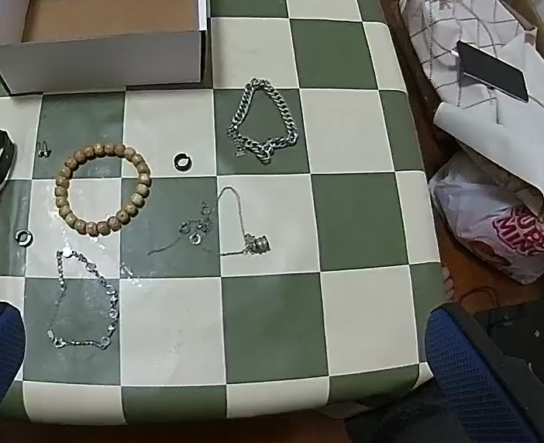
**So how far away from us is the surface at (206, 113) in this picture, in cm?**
I'd estimate 37 cm.

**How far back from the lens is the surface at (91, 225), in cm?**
Close to 33 cm.

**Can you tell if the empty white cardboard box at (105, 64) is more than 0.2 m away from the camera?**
Yes

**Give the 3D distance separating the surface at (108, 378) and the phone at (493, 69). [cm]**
Roughly 74 cm.

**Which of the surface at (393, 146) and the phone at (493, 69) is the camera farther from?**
Farther: the phone at (493, 69)

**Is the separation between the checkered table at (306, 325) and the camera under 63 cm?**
Yes

